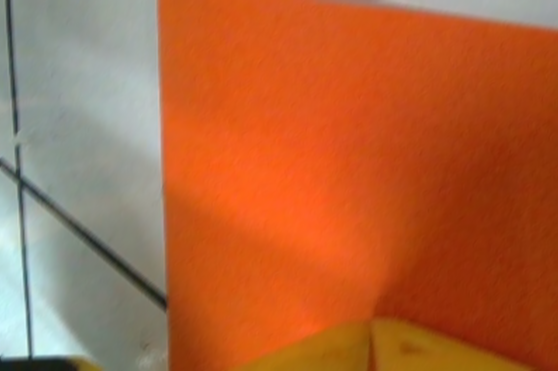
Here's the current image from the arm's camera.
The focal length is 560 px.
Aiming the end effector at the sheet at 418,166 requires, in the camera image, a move up.
